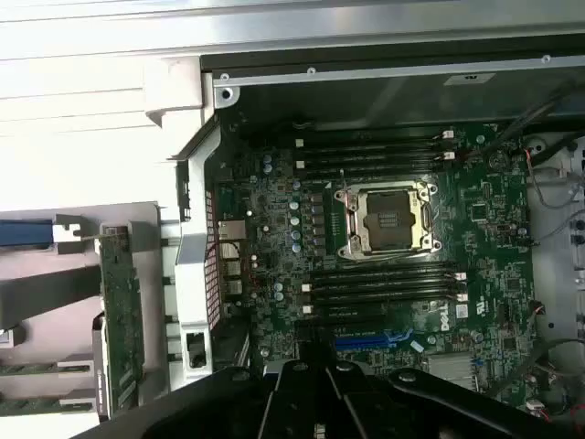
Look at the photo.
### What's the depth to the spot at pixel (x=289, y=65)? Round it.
8 inches

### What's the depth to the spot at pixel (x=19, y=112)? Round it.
15 inches

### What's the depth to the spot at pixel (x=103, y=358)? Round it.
11 inches

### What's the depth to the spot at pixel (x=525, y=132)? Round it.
14 inches

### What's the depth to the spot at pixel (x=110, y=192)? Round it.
15 inches

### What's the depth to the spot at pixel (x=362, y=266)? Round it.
14 inches

